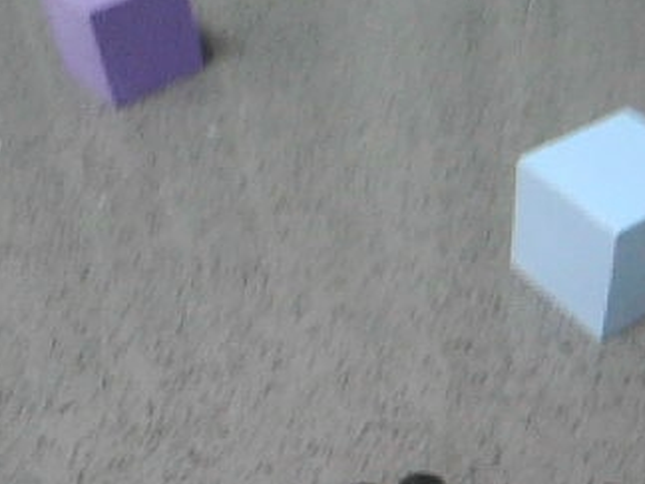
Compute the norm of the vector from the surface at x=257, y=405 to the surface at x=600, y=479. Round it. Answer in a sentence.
Taking depth into account, the surface at x=257, y=405 and the surface at x=600, y=479 are 14 cm apart.

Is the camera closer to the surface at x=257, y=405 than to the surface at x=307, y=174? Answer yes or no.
Yes.

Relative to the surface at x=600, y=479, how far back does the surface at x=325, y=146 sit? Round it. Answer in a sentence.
The difference in camera distance, the surface at x=325, y=146 minus the surface at x=600, y=479, is 17 cm.

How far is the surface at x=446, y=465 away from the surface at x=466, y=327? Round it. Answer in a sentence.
The Euclidean distance from the surface at x=446, y=465 to the surface at x=466, y=327 measures 7 cm.

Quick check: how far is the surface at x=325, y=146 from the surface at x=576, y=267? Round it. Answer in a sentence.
In the real scene, the surface at x=325, y=146 and the surface at x=576, y=267 are separated by 17 cm, point to point.

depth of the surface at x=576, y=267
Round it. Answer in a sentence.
As far as I can tell, the surface at x=576, y=267 is 39 cm from the camera.

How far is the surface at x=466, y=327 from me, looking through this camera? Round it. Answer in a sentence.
The surface at x=466, y=327 has a depth from the camera of 41 cm.

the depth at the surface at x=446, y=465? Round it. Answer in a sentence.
The surface at x=446, y=465 has a depth from the camera of 36 cm.

